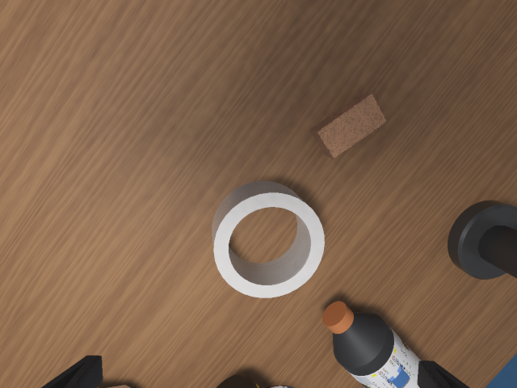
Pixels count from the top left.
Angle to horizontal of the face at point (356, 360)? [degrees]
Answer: 43
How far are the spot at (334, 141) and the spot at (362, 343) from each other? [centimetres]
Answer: 20
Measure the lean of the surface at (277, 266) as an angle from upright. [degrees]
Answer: 0
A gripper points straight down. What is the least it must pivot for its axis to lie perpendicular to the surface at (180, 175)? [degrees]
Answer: 0
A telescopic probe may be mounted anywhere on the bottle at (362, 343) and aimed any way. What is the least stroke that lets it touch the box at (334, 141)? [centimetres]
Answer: 15
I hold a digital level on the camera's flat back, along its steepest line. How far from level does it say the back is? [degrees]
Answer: 17
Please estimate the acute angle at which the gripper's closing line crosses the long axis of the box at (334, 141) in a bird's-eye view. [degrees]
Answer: 35
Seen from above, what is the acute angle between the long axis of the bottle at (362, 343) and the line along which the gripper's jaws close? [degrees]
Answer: 48
